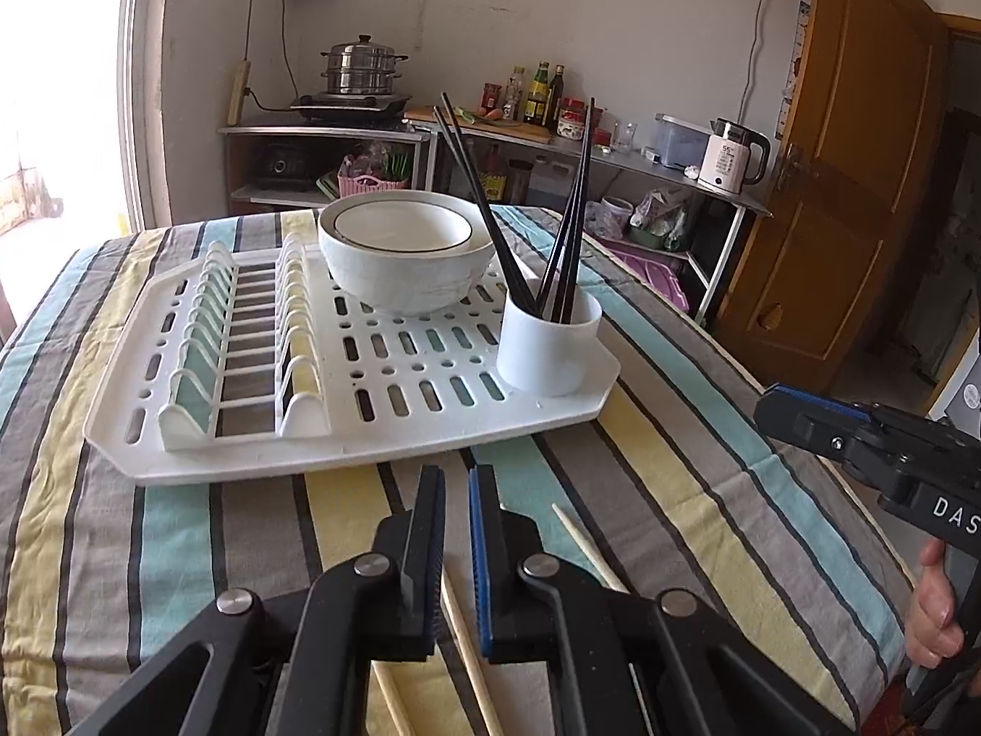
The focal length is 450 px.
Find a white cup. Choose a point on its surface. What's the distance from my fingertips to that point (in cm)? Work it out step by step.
Where the fingertips would meet: pixel (460, 479), depth ≈ 13.1 cm
White cup: pixel (545, 357), depth ≈ 29.5 cm
Ahead = object depth − fingertip depth = 29.5 − 13.1 = 16.4 cm
Right of the fingertips ≈ 5.6 cm
Down from the fingertips ≈ -3.8 cm
Straight-line distance = √(ahead² + right² + down²) = √(16.4² + 5.6² + (-3.8)²) = 17.7 cm
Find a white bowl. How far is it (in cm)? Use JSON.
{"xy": [420, 234], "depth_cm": 39.7}
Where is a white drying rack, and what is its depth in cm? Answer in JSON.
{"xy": [243, 368], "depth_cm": 30.2}
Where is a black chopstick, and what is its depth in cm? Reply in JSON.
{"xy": [512, 273], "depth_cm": 30.7}
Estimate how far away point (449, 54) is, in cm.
140.8
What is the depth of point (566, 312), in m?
0.32
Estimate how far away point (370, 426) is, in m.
0.27
